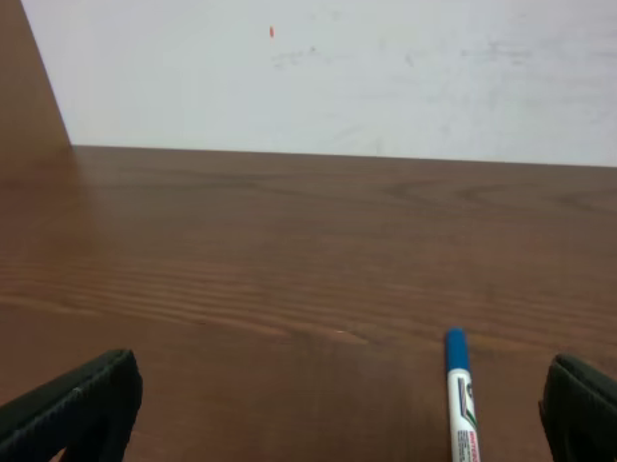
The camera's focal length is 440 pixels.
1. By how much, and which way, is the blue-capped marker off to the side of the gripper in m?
From here, 0.07 metres to the right.
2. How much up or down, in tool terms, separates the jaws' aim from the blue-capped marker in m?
Estimate: 0.14 metres down.
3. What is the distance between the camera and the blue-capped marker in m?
About 0.25 metres.
